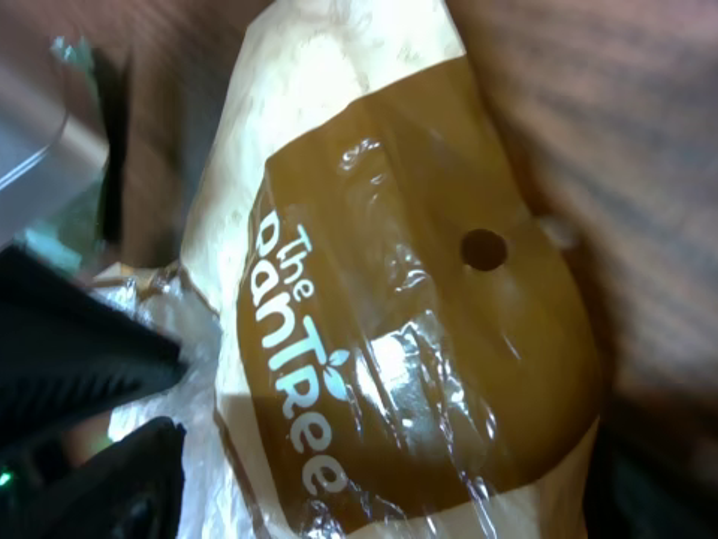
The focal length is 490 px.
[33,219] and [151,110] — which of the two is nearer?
[33,219]

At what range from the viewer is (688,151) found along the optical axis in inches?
2.96

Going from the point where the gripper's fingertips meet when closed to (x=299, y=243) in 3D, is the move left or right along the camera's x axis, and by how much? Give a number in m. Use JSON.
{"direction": "left", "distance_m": 0.018}

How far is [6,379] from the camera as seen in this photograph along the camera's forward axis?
5.07 inches

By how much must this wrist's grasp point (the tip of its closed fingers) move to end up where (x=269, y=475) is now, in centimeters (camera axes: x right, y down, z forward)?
(-2.4, 0.6, 0.3)

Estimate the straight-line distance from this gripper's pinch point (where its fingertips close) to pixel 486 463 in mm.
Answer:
26

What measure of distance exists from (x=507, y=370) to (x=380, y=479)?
0.095ft

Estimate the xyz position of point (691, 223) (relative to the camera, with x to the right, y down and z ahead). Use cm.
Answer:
(5.5, -0.8, 7.6)

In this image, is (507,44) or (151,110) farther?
(151,110)

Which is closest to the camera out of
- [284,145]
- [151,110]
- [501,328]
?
[501,328]

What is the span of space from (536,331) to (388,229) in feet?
0.10

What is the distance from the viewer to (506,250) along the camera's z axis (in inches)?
3.28

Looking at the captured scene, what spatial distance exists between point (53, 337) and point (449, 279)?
11.1cm

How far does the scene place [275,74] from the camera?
0.12 meters

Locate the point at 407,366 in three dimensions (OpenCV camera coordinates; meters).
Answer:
(0.008, 0.016, 0.081)

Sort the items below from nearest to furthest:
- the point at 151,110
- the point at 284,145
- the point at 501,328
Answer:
the point at 501,328 → the point at 284,145 → the point at 151,110

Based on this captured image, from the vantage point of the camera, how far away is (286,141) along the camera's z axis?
0.363 ft

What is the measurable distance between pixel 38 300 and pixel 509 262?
12.9 cm

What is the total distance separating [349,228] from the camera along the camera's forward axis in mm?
91

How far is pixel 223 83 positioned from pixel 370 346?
0.12 m

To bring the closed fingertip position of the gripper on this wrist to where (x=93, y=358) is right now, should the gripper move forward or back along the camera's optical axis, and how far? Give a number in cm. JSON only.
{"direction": "forward", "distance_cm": 5.0}

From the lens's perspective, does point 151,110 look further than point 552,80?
Yes

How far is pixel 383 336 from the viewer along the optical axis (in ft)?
0.27

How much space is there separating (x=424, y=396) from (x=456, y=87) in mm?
60

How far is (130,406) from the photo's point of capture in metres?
0.17

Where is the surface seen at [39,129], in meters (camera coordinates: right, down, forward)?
(-0.053, -0.023, 0.084)

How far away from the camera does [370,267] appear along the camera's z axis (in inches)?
3.44
